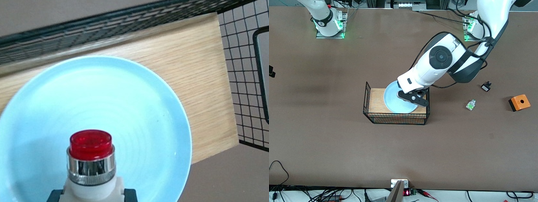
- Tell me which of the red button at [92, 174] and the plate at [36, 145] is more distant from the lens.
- The plate.
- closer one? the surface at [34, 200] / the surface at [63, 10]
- The surface at [34, 200].
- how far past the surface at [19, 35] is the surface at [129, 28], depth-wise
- About 9.8 centimeters.
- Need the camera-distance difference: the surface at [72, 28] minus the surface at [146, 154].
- About -13.0 centimeters.
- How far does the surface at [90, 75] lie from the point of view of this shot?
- About 22.8 centimeters.
